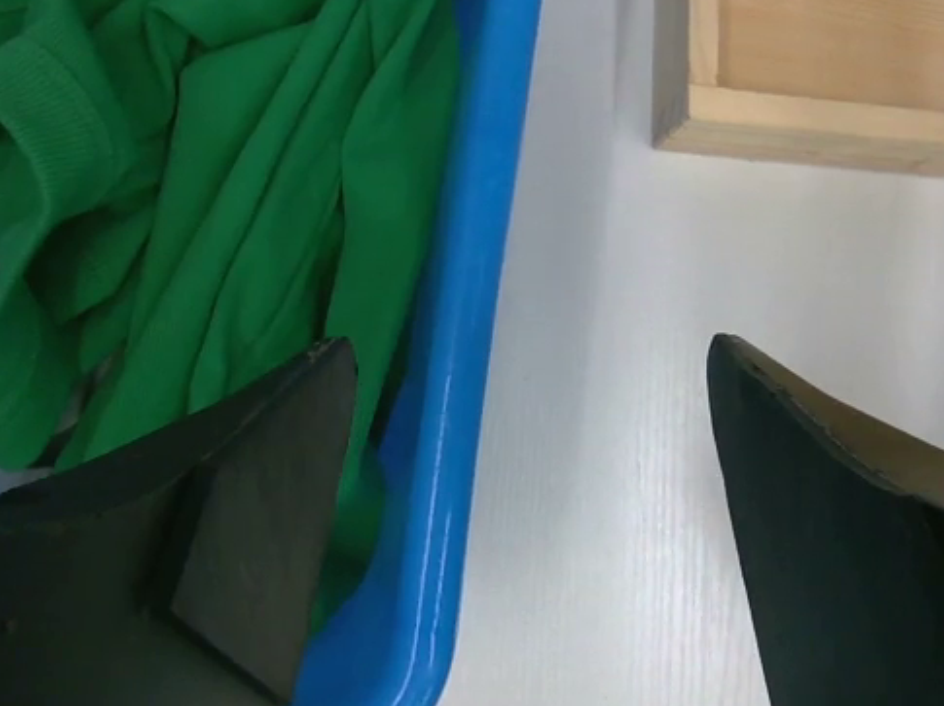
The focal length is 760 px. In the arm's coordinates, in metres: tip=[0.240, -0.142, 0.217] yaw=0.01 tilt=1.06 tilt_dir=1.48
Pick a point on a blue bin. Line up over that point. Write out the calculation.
Blue bin: at (477, 238)
Going straight down, the gripper lands at: (484, 372)
Error right in the picture ≈ -0.003 m
Error up in the picture ≈ 0.041 m
Picture right, in the arm's axes = (cos(yaw), sin(yaw)) = (cos(0.01), sin(0.01)) = (1.000, 0.010)
Picture up, in the arm's axes = (-sin(yaw), cos(yaw)) = (-0.010, 1.000)
Move = error right × picture right + error up × picture up = -0.003 × (1.000, 0.010) + 0.041 × (-0.010, 1.000) = (-0.003, 0.041) m
Target = tip + move = (0.240, -0.142) + (-0.003, 0.041) = (0.237, -0.101) m
Distance to move = √((-0.003)² + 0.041²) = 0.041 m
Lined up already (within 0.02 m)? 0.041 ≥ 0.02, so no
